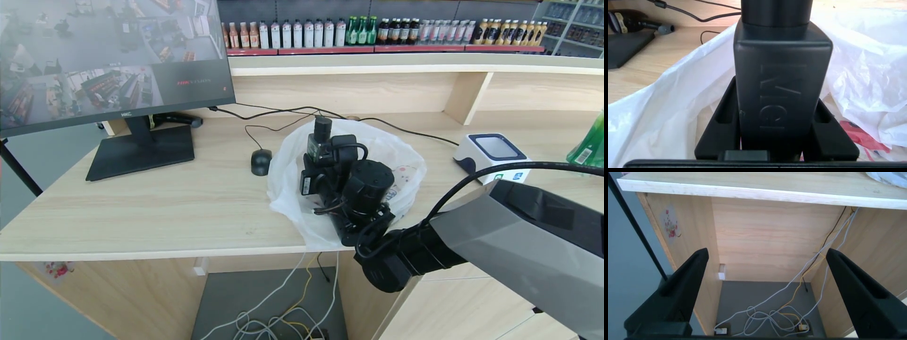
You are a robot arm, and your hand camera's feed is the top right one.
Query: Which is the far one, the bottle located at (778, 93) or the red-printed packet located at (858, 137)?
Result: red-printed packet
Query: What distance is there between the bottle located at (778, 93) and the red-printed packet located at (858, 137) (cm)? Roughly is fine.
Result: 12
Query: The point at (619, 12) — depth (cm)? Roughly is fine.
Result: 41
